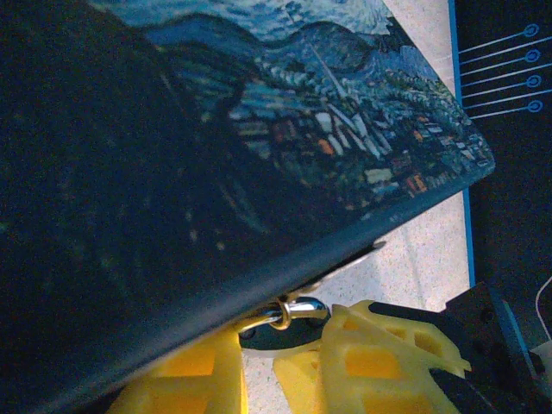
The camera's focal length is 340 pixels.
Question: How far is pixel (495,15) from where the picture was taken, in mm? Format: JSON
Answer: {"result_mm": 517}

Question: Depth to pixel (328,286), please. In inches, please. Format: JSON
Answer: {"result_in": 10}

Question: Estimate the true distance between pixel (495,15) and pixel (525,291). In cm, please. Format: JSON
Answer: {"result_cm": 44}

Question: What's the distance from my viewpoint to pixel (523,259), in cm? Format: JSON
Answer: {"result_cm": 53}

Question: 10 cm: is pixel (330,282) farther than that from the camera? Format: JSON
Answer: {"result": true}

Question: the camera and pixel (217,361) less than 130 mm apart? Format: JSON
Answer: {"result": true}

